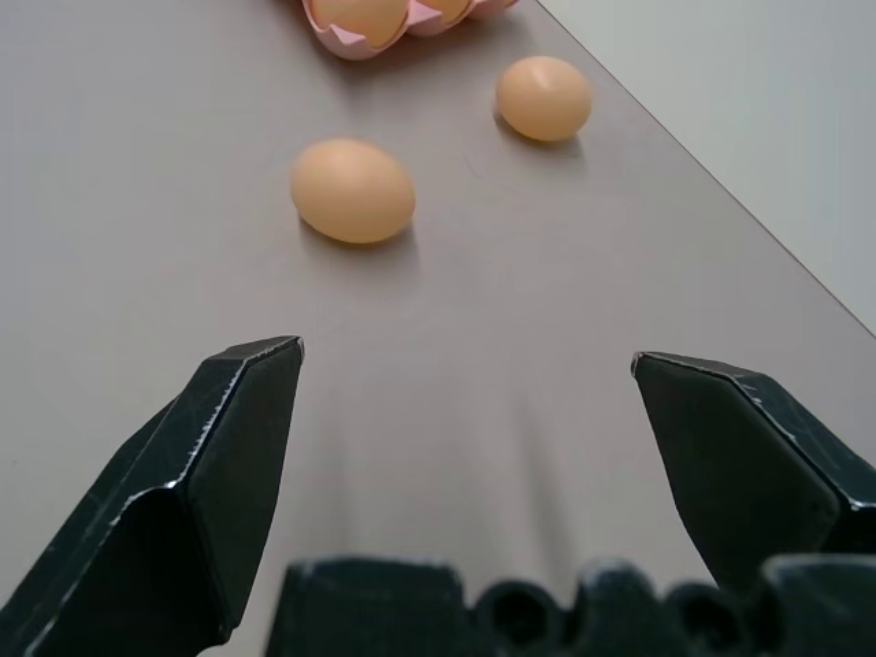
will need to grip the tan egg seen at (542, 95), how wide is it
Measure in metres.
0.046 metres.

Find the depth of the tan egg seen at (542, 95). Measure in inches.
10.1 inches.

